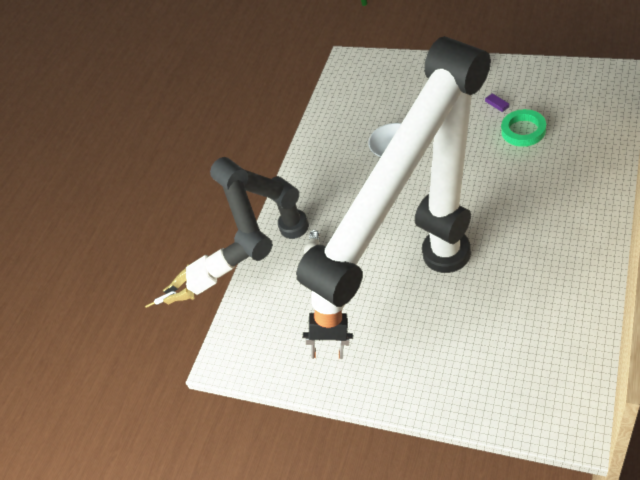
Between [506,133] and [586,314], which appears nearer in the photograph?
[586,314]

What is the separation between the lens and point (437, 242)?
1762 millimetres

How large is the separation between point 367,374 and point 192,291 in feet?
1.407

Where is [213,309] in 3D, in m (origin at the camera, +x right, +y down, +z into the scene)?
(-0.381, 0.248, 2.780)

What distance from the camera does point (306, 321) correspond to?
1.804m

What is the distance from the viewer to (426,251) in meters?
1.817

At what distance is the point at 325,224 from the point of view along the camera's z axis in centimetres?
197.2

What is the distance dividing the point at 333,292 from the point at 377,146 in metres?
0.777

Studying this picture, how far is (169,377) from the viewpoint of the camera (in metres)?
2.640

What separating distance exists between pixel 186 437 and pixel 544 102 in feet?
4.895

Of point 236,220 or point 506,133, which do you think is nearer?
point 236,220

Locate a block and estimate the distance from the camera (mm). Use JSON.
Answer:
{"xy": [497, 102], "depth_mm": 2098}

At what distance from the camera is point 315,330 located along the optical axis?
1.537 metres

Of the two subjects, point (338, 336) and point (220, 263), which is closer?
point (338, 336)

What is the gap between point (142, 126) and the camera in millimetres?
3474

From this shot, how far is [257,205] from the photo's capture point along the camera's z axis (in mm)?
3047

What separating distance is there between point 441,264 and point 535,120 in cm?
52.5

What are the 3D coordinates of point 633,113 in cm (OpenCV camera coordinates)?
(80.7, -32.5, 200.1)
